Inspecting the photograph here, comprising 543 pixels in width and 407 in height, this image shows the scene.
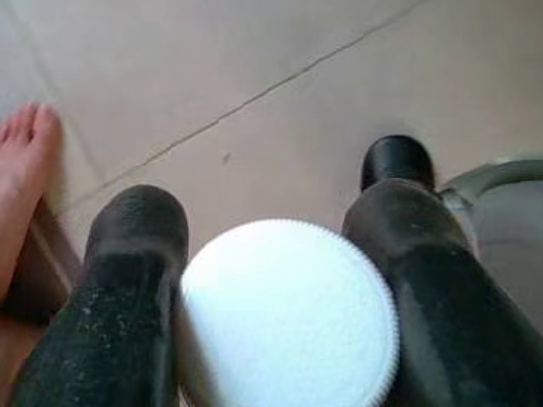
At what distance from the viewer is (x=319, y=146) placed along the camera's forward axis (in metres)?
0.630

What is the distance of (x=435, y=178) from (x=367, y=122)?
0.087 metres

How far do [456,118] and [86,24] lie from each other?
15.61 inches

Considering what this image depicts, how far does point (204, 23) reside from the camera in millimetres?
625

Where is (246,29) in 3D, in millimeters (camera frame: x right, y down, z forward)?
(-26, -180, 621)

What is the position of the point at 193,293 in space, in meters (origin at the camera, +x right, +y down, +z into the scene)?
(-0.010, 0.011, 0.076)

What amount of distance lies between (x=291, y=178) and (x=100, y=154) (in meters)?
0.211

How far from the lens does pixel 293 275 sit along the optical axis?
7.7cm

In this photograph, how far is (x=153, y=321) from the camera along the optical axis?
6.5cm

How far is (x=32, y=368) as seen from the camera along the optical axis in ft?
0.201

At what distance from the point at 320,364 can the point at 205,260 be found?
1.9 centimetres

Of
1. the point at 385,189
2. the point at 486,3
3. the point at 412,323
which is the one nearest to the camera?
the point at 412,323

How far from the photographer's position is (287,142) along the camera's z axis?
2.074 feet

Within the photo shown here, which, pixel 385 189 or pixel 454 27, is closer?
pixel 385 189

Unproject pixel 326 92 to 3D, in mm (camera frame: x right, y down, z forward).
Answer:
(55, -113, 622)

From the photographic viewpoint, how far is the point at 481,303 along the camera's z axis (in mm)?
68

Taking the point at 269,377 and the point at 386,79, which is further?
the point at 386,79

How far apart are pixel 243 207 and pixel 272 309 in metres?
0.573

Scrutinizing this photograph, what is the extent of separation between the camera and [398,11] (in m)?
0.605

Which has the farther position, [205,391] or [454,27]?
[454,27]

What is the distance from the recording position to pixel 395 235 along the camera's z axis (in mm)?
82

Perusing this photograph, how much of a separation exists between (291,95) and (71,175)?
259mm

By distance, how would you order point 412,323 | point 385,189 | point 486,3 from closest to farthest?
point 412,323
point 385,189
point 486,3
